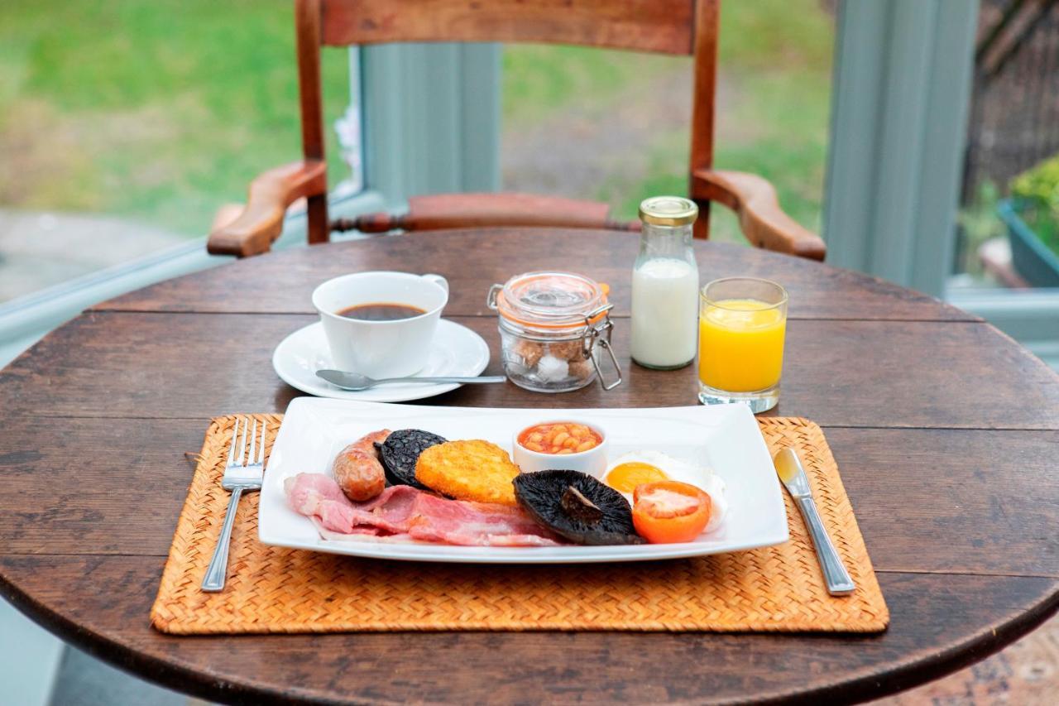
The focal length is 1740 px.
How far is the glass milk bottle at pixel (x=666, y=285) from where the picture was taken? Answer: Approximately 128.0cm.
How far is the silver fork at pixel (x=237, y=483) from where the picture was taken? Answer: Approximately 111.3cm.
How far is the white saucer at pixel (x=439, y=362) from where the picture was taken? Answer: Approximately 129.8cm.
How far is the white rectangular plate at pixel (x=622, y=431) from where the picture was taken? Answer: Approximately 116.6cm.
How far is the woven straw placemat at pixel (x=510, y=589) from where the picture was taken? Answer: Approximately 101.1cm.
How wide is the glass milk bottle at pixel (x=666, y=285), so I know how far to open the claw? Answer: Something like 4.9cm.
